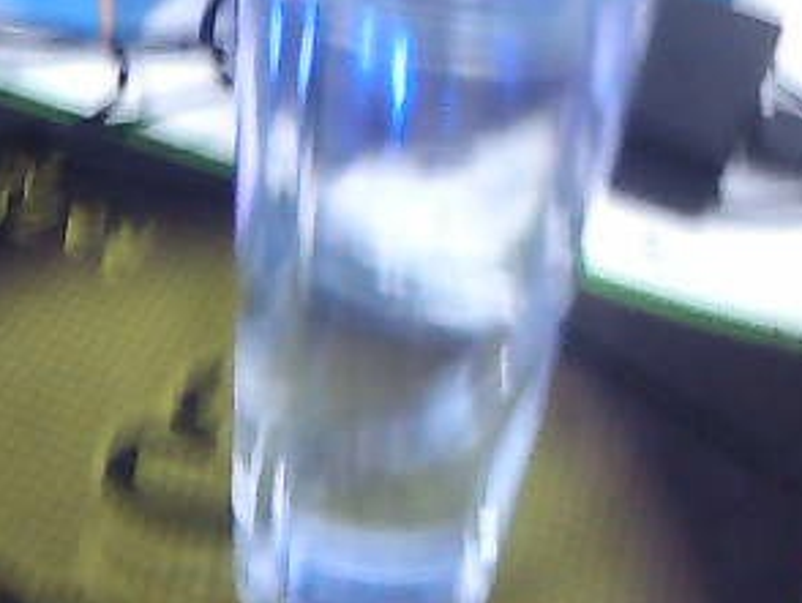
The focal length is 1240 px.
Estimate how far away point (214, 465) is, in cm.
27.9
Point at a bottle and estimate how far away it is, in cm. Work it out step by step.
Pixel: (416, 197)
Endpoints: (238, 128), (581, 204)
Apparent size = sqrt((581 - 238)**2 + (204 - 128)**2) = 351 px
True size ~ 5.1 cm
Distance = focal length * true size / apparent size = 1240 * 5.1 / 351 = 18.0 cm
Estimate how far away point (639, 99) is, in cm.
35.4
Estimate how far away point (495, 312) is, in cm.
18.3
